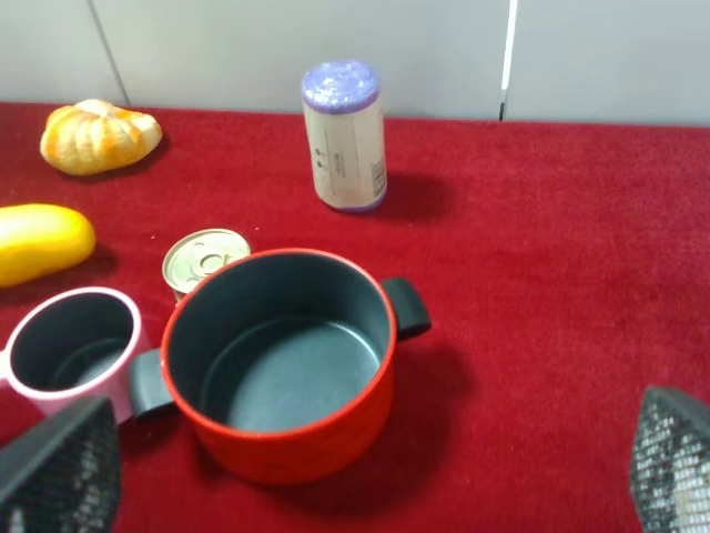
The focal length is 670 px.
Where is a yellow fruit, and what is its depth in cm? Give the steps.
Location: (46, 239)
Opposite edges: (47, 204), (47, 273)
Span in the image = 273 - 204 = 69 px
Physical span ~ 5.5 cm
Depth = focal length * physical span / span in the image = 670 * 5.5 / 69 = 53.4 cm
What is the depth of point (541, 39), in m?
0.611
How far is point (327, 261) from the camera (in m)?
0.457
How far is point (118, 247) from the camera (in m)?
0.574
